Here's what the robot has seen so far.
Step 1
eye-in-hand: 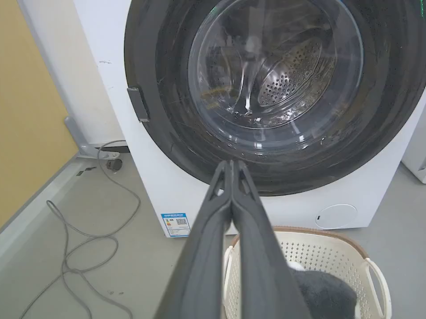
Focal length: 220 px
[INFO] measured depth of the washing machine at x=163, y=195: 562 mm
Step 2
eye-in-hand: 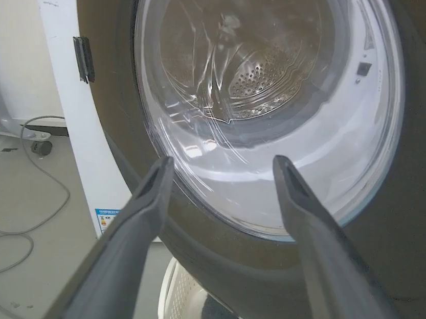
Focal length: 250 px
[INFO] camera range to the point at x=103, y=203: 556 mm
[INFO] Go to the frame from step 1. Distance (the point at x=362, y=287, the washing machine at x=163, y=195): 479 mm
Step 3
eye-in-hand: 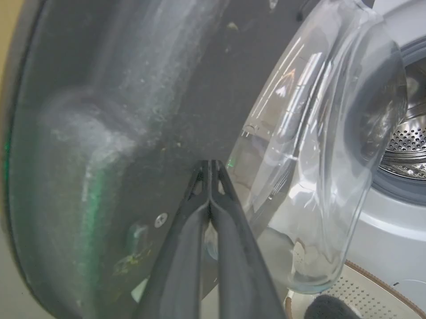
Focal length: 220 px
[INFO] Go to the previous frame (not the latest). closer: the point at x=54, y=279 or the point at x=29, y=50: the point at x=54, y=279
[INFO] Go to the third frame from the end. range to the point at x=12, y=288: 660 mm
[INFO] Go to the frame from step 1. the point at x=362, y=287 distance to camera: 398 mm
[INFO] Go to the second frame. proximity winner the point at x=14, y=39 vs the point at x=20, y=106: the point at x=14, y=39
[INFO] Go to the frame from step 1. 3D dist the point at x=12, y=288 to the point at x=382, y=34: 1075 mm
